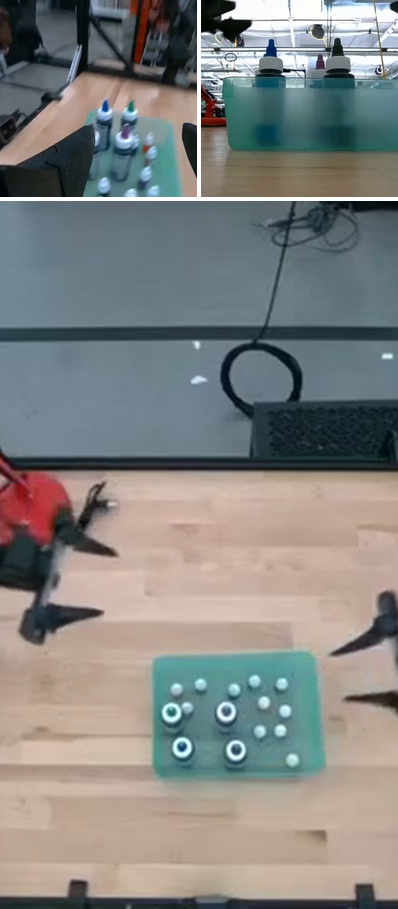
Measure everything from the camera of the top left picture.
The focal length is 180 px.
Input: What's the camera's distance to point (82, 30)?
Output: roughly 0.7 m
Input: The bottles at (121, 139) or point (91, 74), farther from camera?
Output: point (91, 74)
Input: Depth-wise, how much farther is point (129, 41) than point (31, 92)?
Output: roughly 0.4 m
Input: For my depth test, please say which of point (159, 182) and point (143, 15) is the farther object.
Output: point (143, 15)
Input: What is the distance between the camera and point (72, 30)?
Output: roughly 4.3 m
